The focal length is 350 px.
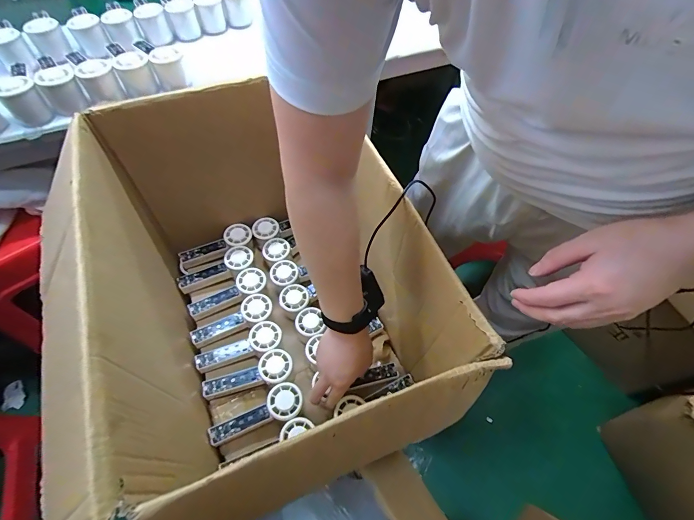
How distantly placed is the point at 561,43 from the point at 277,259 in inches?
24.00

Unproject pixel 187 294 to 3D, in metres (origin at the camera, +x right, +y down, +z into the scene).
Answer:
(-0.323, 0.071, 0.717)

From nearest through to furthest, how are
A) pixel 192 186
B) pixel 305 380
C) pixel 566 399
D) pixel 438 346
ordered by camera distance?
pixel 438 346
pixel 192 186
pixel 305 380
pixel 566 399

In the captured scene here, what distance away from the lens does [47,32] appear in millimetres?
676

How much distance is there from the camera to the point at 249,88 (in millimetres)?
565

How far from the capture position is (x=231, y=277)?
747 millimetres

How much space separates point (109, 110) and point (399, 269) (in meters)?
0.458

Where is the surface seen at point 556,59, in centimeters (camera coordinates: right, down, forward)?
(11.9, -11.3, 20.1)

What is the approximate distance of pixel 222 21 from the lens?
787 mm

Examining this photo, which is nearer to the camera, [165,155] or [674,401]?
[165,155]

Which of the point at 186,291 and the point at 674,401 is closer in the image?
the point at 186,291

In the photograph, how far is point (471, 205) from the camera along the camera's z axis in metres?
0.570

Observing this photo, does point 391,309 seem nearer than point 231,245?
Yes

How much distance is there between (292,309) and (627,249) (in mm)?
522

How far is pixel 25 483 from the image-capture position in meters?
0.900

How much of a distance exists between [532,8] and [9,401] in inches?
62.55

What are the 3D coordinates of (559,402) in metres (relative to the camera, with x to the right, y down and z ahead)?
(0.668, 0.448, 1.117)

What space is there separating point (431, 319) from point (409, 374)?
0.620 feet

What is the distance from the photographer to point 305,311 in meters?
0.669

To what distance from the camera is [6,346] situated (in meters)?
0.891

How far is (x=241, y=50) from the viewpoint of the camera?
817 millimetres

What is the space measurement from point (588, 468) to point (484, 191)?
0.969 meters

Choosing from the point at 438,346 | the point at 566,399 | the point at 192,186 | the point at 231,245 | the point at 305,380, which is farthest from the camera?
the point at 566,399
